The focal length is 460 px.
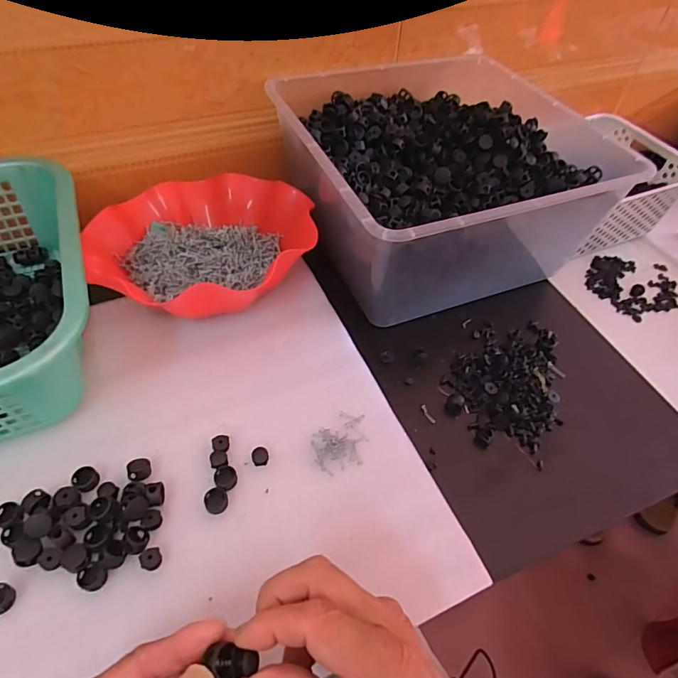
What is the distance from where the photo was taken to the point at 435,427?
0.41 metres

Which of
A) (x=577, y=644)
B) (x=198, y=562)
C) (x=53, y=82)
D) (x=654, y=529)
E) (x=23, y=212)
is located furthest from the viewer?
(x=654, y=529)

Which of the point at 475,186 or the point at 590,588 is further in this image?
the point at 590,588

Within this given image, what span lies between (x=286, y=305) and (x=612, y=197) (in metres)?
0.34

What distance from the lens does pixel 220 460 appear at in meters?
0.37

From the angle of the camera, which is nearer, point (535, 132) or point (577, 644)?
point (535, 132)

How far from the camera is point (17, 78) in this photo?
431 mm

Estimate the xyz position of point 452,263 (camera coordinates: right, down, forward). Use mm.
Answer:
(104, -69, 425)

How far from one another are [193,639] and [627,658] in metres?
1.18

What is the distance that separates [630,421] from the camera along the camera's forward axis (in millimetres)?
436

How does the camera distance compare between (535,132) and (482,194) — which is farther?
(535,132)

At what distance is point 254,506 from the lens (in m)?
0.35

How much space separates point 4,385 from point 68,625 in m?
0.16

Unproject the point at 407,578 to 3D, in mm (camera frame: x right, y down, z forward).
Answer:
(47, 163, 316)

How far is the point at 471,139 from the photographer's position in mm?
536

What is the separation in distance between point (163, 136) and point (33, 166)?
0.14 m

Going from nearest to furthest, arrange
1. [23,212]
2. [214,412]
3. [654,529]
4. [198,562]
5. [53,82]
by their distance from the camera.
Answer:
1. [198,562]
2. [214,412]
3. [53,82]
4. [23,212]
5. [654,529]

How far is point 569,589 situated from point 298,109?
115.1 centimetres

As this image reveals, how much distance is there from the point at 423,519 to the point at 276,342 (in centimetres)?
20.5

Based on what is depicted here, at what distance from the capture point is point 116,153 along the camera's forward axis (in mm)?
518

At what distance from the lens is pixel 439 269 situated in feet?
1.39

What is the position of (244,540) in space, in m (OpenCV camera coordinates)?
(-0.069, 0.146, 0.335)

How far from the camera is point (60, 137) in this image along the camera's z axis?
1.581 feet
